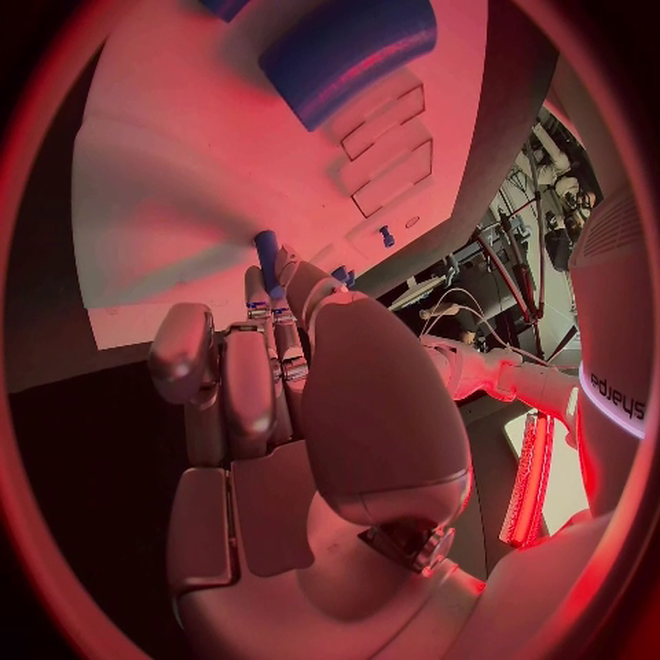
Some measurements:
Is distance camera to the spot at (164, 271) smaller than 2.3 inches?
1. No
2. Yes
1. No
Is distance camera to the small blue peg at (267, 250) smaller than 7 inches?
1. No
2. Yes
2. Yes
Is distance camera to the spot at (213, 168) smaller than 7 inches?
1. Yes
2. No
1. Yes
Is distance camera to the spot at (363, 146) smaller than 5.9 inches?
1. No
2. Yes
2. Yes
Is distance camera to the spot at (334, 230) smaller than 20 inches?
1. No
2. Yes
2. Yes
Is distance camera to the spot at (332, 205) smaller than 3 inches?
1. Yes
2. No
2. No
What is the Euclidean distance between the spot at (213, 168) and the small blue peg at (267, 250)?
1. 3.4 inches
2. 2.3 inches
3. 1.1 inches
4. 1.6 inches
2. 2.3 inches
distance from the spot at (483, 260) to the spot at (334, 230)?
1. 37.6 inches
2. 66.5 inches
2. 66.5 inches
